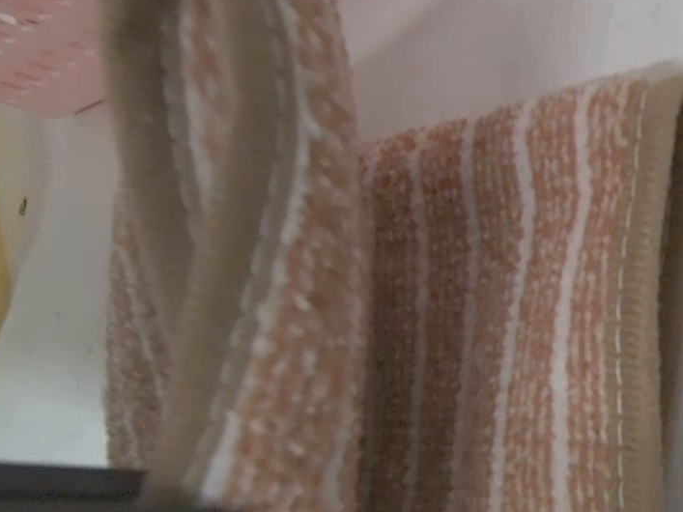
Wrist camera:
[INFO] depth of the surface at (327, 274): 8.7 cm
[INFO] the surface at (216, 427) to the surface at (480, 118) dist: 6.1 cm
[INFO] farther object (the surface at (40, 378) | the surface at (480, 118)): the surface at (40, 378)
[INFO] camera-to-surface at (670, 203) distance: 9.0 cm
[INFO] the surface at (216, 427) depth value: 8.4 cm
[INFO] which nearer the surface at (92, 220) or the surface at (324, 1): the surface at (324, 1)
